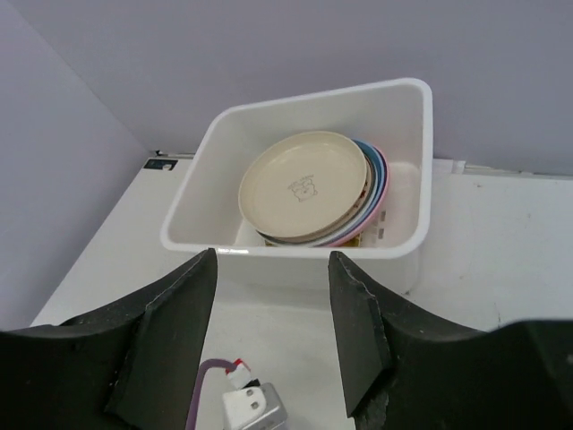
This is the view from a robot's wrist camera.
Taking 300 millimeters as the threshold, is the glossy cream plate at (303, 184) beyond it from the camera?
Yes
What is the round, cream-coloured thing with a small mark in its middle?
A plate
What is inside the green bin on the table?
The bin is white, and it holds a stack of plates.
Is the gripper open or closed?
The gripper is open, with a wide gap between its two fingers.
